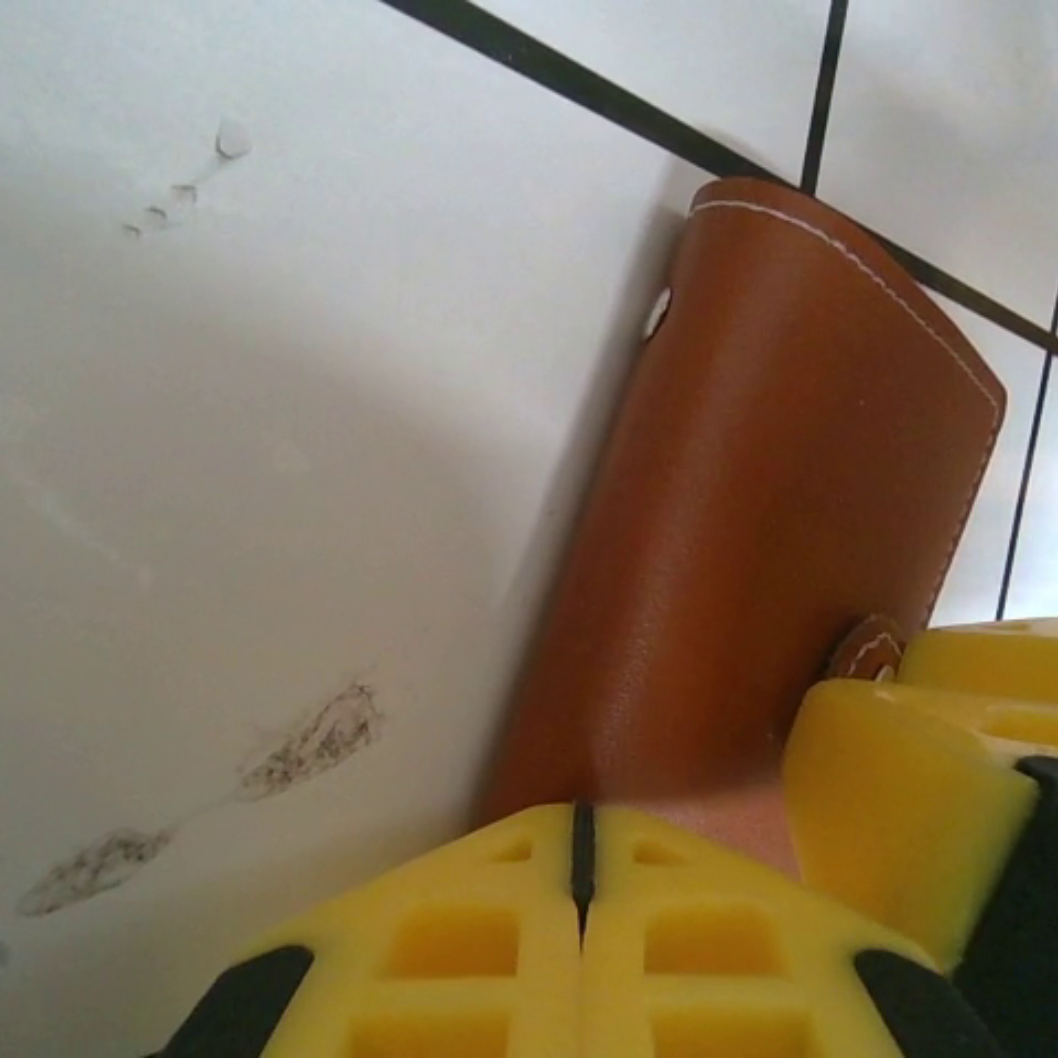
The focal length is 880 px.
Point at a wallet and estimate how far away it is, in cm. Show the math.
Pixel: (796, 452)
Edges: (669, 802), (872, 238)
Size in the image = √((872 - 669)² + (802 - 238)²) = 599 px
Actual size ≈ 6.9 cm
Distance from the camera = focal length × actual size / size in the image = 880 × 6.9 / 599 = 10.1 cm
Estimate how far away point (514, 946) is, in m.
0.071
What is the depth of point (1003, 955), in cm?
7.1
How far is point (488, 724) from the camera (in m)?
0.099
